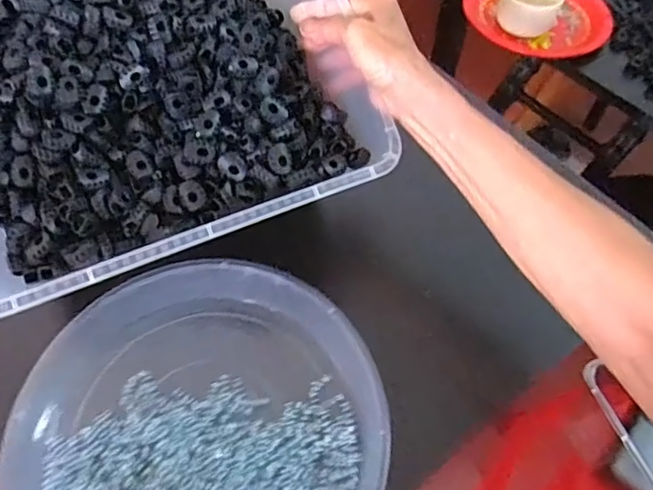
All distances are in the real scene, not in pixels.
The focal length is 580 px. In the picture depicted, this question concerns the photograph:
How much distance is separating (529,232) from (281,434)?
0.694 feet

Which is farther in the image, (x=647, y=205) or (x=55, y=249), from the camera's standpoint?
(x=647, y=205)

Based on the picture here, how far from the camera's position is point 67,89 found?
0.382 metres

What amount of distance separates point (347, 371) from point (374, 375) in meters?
0.023

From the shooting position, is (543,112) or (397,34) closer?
(397,34)

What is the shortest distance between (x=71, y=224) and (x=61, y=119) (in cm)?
7.3

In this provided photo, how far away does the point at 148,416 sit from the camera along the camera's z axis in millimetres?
410

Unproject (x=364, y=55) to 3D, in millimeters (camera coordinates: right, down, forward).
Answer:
(26, -131, 387)

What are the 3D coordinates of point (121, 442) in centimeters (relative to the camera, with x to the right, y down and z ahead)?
(-13.8, 13.0, 40.0)

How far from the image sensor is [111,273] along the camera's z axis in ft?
1.155

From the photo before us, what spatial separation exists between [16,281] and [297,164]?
8.32 inches

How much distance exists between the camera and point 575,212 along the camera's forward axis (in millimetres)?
358

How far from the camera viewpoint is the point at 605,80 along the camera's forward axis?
0.644 metres

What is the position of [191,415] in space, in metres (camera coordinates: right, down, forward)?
(-0.094, 0.116, 0.412)

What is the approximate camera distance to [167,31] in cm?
40.9

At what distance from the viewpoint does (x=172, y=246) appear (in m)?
0.363

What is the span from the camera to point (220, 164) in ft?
1.315

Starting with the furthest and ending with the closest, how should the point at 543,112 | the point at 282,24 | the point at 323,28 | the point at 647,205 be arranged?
1. the point at 647,205
2. the point at 543,112
3. the point at 282,24
4. the point at 323,28

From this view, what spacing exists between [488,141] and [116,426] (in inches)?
12.38

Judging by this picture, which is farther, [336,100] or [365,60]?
[336,100]

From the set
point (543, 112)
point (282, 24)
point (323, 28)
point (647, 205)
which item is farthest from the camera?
point (647, 205)

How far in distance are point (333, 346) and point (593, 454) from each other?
422 mm

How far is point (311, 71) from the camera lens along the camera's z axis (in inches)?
17.88
